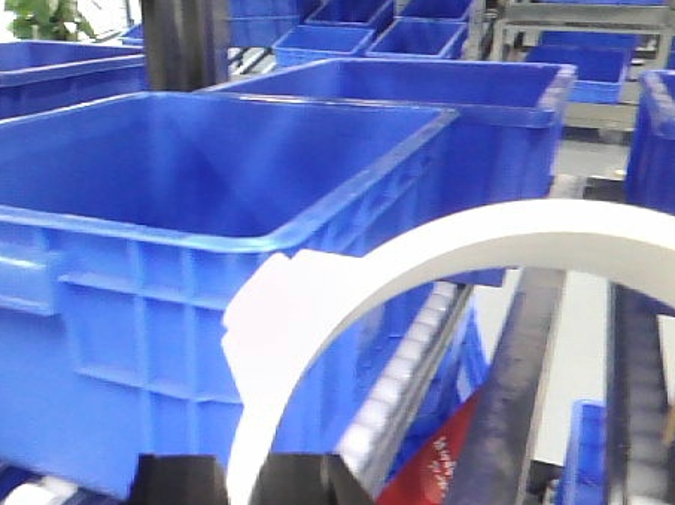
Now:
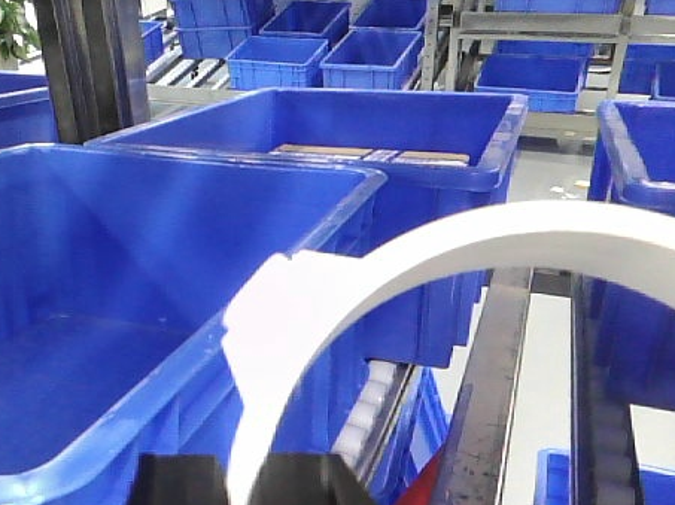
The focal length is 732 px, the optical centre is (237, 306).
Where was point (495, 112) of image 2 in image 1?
[545, 78]
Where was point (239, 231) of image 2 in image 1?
[326, 164]
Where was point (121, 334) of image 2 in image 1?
hidden
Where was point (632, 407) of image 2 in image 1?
[661, 316]
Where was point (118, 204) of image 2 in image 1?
[221, 142]
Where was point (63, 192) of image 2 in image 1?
[174, 132]
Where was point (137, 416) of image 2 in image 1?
[315, 217]
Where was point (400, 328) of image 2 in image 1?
hidden
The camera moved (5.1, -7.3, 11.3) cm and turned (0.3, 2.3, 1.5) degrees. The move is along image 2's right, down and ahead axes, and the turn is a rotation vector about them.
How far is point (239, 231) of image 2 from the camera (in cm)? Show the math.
Match in image 1: (326, 164)
Lens distortion: small
Corrected for the turn = (326, 164) rotated by (-0.3, -2.3, -1.5) degrees = (293, 167)
Parallax in y = 167 - 231 = -64 px
Pixels from centre = 167 - 306 = -139 px
Depth = (focal length * move down - pixels from centre * move ahead) / parallax = (732 * (-7.3) - (-139) * 11.3) / (-64) = (-5343.6 - (-1570.7)) / (-64) = -3772.9 / (-64) = 59.0 cm
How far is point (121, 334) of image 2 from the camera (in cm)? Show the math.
Match in image 1: hidden, so can't triangulate
Estimated depth: about 64.3 cm
